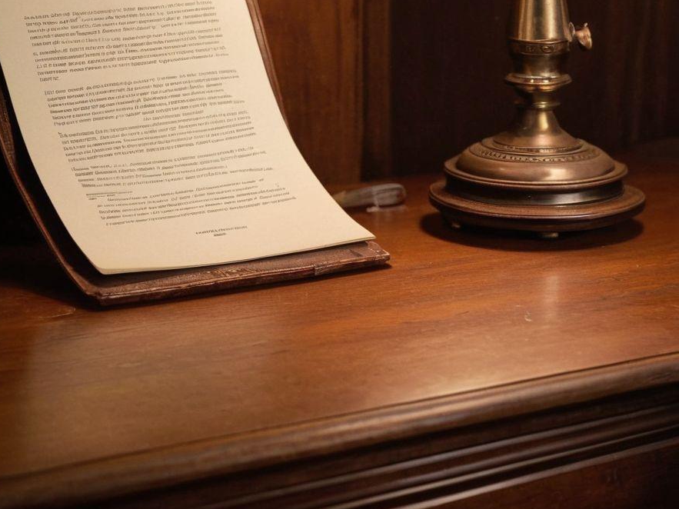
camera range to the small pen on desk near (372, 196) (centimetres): 134
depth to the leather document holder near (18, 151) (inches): 46
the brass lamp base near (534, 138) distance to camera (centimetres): 125
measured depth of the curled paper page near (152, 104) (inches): 48
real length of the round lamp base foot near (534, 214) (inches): 6
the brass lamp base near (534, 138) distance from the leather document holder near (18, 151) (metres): 0.40
